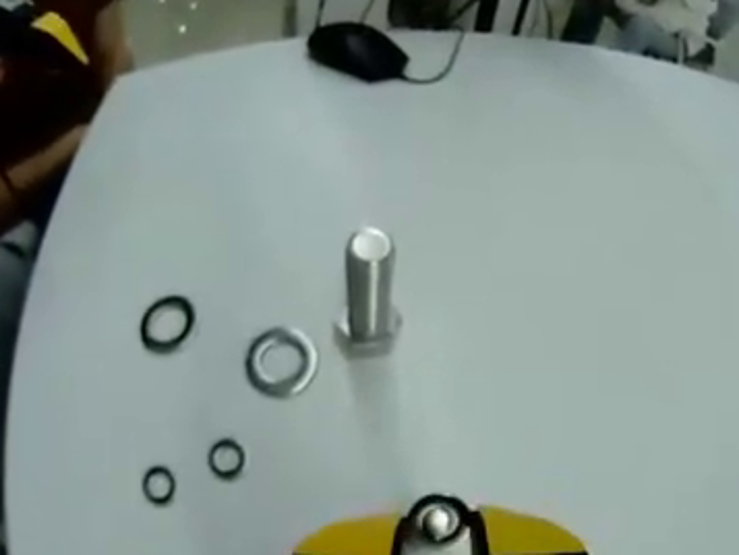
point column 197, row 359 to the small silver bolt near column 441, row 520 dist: 0.150 m.
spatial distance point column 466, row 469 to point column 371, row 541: 0.109 m.
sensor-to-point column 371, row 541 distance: 0.083 m.
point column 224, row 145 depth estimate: 0.316 m.
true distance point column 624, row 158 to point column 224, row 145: 0.332 m.
